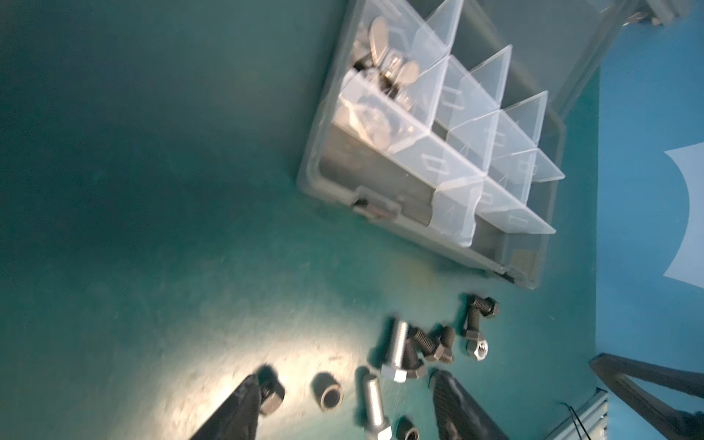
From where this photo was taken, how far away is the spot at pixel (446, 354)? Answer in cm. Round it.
The depth of the spot at pixel (446, 354) is 25 cm.
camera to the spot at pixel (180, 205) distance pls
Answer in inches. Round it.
In camera coordinates, the spot at pixel (180, 205) has a depth of 6 in.
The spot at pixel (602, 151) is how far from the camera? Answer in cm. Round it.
Along the camera's viewing axis, the spot at pixel (602, 151) is 51 cm out.
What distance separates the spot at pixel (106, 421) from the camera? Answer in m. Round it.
From the viewpoint of this photo, the spot at pixel (106, 421) is 0.14 m away.
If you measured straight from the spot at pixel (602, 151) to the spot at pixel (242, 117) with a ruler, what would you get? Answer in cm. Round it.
A straight line from the spot at pixel (602, 151) to the spot at pixel (242, 117) would be 69 cm long.
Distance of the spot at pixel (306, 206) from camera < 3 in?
No
